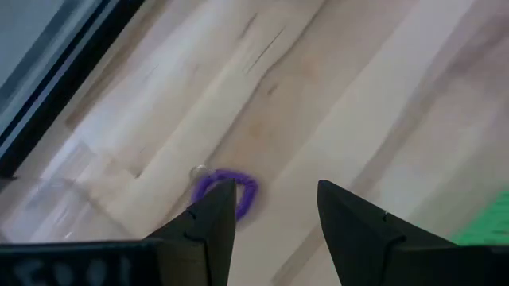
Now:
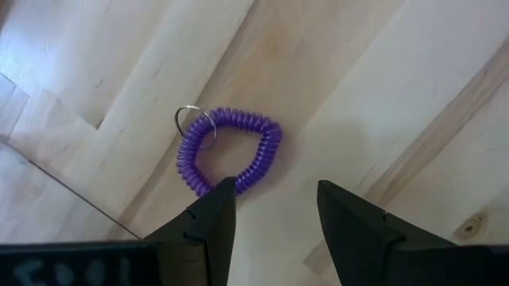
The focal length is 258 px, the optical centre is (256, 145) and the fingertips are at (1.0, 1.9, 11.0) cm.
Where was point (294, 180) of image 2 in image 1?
[266, 218]
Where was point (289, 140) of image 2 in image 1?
[263, 190]
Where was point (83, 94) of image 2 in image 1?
[131, 155]
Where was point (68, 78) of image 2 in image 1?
[124, 144]
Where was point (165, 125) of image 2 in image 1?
[182, 178]
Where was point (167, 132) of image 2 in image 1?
[183, 182]
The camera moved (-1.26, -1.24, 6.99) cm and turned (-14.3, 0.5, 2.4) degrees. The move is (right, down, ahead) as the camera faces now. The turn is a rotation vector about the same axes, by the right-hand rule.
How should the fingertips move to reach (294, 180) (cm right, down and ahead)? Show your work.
Match in image 1: (266, 218)
Lens distortion: small
Corrected for the turn = (266, 218) rotated by (14.3, -0.5, -2.4) degrees = (265, 151)
Shift in x = 265 - 294 = -29 px
Pixels from centre = 265 - 256 = 9 px
Depth = (focal length × move right - pixels from centre × move ahead) / shift = (258 × (-1.26) - 9 × 6.99) / (-29) = (-325.08 - 62.91) / (-29) = -387.99 / (-29) = 13.4 cm
Right of the camera = (x - centre x) × depth / focal length = (294 - 256) × 13.4 / 258 = 2.0 cm
Down from the camera = (y - centre y) × depth / focal length = (180 - 145) × 13.4 / 258 = 1.8 cm
Offset = (right, down, depth) - fingertips = (2.0, 1.8, 13.4) - (1.0, 1.9, 11.0) = (1.0, -0.1, 2.4) cm
Between the fingers? no
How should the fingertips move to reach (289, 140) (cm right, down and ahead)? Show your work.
Match in image 1: (263, 190)
Lens distortion: small
Corrected for the turn = (263, 190) rotated by (14.3, -0.5, -2.4) degrees = (261, 125)
Shift in x = 261 - 289 = -28 px
Pixels from centre = 261 - 256 = 5 px
Depth = (focal length × move right - pixels from centre × move ahead) / shift = (258 × (-1.26) - 5 × 6.99) / (-28) = (-325.08 - 34.95) / (-28) = -360.03 / (-28) = 12.9 cm
Right of the camera = (x - centre x) × depth / focal length = (289 - 256) × 12.9 / 258 = 1.6 cm
Down from the camera = (y - centre y) × depth / focal length = (140 - 145) × 12.9 / 258 = -0.2 cm
Offset = (right, down, depth) - fingertips = (1.6, -0.2, 12.9) - (1.0, 1.9, 11.0) = (0.6, -2.1, 1.9) cm
Between the fingers? no
